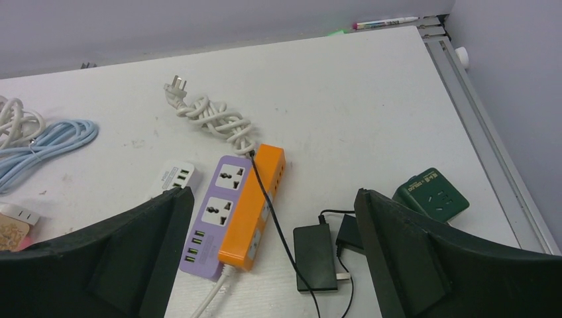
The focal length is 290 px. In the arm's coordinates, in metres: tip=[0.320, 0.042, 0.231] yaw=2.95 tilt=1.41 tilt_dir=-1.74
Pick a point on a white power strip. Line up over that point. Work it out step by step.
White power strip: at (178, 175)
Going straight down, the gripper lands at: (298, 266)
Gap right in the picture ≈ -0.162 m
Gap up in the picture ≈ 0.124 m
Picture right, in the arm's axes = (cos(yaw), sin(yaw)) = (cos(2.95), sin(2.95)) = (-0.982, 0.190)
Picture up, in the arm's axes = (-sin(yaw), cos(yaw)) = (-0.190, -0.982)
Move = gap right × picture right + gap up × picture up = -0.162 × (-0.982, 0.190) + 0.124 × (-0.190, -0.982) = (0.136, -0.153) m
Goal = tip + move = (0.320, 0.042) + (0.136, -0.153) = (0.456, -0.111) m
Length of the move = √(0.136² + (-0.153)²) = 0.205 m
Lined up before moving (within 0.02 m)? 0.205 ≥ 0.02, so no
